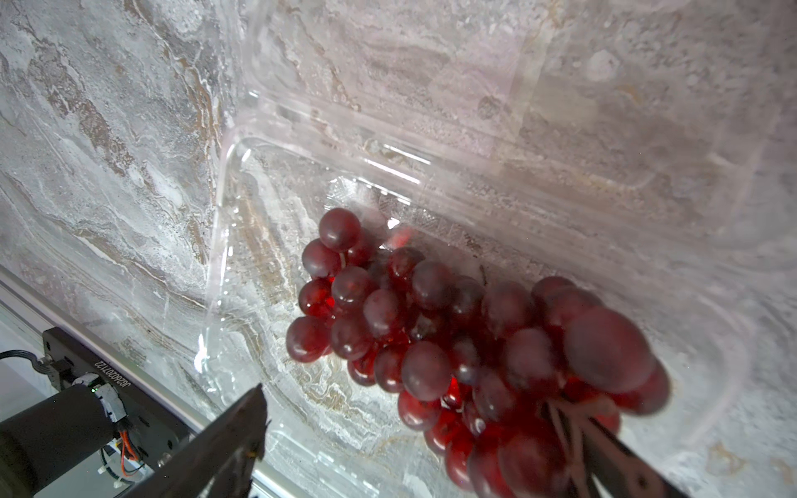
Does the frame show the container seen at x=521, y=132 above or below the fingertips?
above
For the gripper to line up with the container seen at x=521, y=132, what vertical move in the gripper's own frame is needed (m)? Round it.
up by 0.07 m
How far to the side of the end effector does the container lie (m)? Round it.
right by 0.05 m
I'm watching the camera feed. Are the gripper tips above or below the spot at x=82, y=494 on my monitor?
above
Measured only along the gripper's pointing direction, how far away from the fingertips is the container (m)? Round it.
0.07 m
